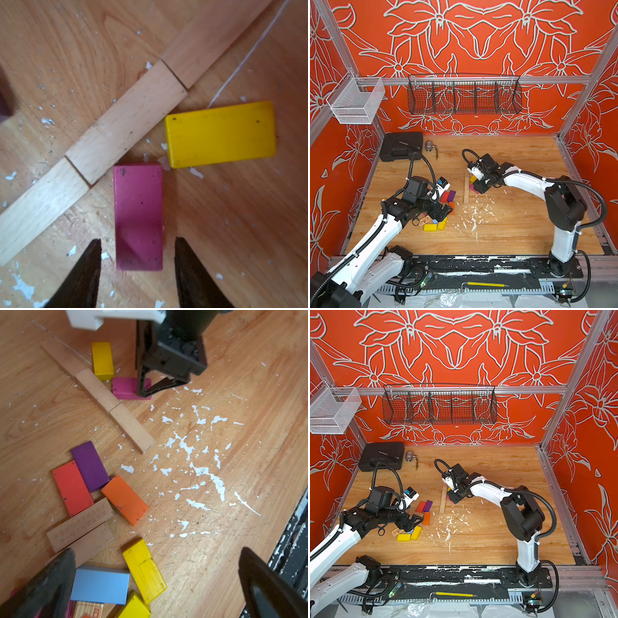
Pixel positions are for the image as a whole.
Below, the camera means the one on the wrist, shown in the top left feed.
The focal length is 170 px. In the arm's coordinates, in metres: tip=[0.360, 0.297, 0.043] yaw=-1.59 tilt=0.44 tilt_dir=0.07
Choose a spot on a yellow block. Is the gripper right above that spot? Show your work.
Yellow block: pixel (220, 135)
Spot straight below the gripper: (140, 240)
Gap right in the image ≈ 0.046 m
Gap up in the image ≈ 0.060 m
Image right, in the arm's axes = (cos(yaw), sin(yaw)) = (cos(-1.59), sin(-1.59)) = (-0.019, -1.000)
Image up, in the arm's axes = (-sin(yaw), cos(yaw)) = (1.000, -0.019)
Move = gap right × image right + gap up × image up = 0.046 × (-0.019, -1.000) + 0.060 × (1.000, -0.019) = (0.059, -0.047) m
Goal = tip + move = (0.360, 0.297) + (0.059, -0.047) = (0.419, 0.250) m
Distance to move = √(0.059² + (-0.047)²) = 0.075 m
Lined up (within 0.02 m)? 0.075 ≥ 0.02, so no
